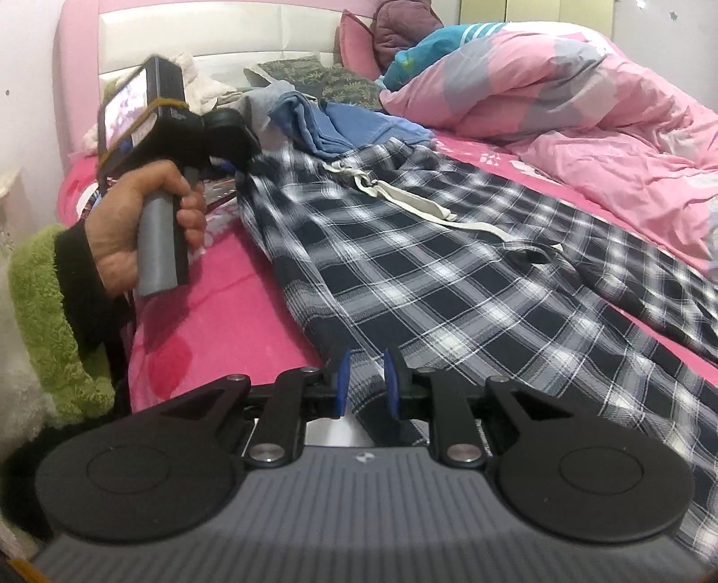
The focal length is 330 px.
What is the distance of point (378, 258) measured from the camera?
0.311 metres

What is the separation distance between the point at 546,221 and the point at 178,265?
1.518 ft

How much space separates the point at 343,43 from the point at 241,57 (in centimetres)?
46.9

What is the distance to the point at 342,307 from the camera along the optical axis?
0.817 ft

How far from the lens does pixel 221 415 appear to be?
69 millimetres

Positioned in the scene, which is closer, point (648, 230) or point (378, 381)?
point (378, 381)

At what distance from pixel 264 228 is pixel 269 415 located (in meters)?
0.279

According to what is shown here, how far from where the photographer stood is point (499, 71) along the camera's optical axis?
24.26 inches

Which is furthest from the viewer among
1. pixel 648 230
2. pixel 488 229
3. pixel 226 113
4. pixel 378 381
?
pixel 648 230

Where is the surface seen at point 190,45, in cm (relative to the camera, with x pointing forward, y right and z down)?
(74.8, -56.3, -77.1)

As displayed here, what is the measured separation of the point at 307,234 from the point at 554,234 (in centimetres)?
31.6

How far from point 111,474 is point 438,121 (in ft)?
2.987

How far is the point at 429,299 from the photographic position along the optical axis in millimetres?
269

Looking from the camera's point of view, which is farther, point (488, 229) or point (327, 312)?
point (488, 229)

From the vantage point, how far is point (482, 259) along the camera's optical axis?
318 millimetres

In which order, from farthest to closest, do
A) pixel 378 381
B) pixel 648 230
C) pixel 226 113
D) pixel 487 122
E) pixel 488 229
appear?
1. pixel 487 122
2. pixel 648 230
3. pixel 488 229
4. pixel 226 113
5. pixel 378 381

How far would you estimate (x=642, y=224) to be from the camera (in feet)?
1.479

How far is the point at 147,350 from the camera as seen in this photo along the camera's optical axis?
213 millimetres

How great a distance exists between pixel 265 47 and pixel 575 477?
1321 mm

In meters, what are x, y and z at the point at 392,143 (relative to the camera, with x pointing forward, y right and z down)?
(0.534, 0.044, -0.245)

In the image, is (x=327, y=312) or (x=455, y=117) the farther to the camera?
(x=455, y=117)

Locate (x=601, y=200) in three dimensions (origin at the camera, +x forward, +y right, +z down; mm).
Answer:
(532, 472, -172)

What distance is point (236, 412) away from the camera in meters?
0.076
